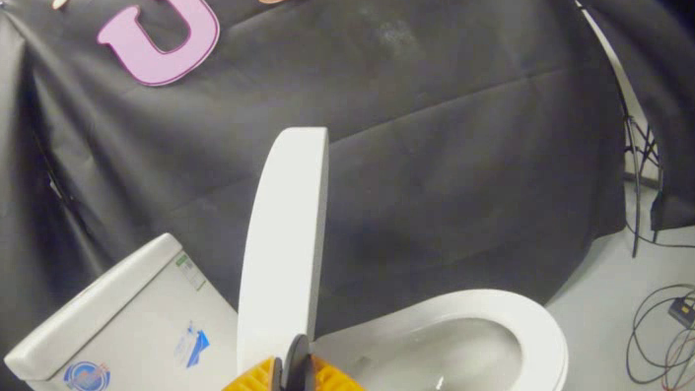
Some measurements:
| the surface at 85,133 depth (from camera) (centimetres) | 61.6 |
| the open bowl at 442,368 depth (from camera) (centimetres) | 38.8 |
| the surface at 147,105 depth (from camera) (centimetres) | 65.9 |
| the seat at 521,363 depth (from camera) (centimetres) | 30.8 |
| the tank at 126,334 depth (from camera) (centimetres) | 26.5 |
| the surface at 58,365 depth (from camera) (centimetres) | 16.1 |
